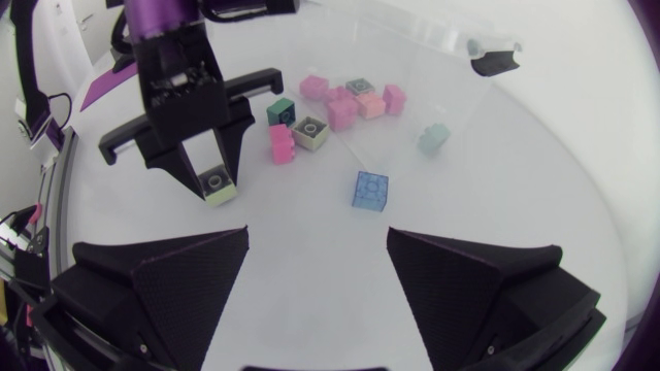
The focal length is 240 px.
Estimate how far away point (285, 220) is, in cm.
22.0
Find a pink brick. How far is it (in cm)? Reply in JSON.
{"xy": [372, 104], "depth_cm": 19.1}
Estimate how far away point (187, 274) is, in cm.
5.5
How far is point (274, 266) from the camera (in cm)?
19.2
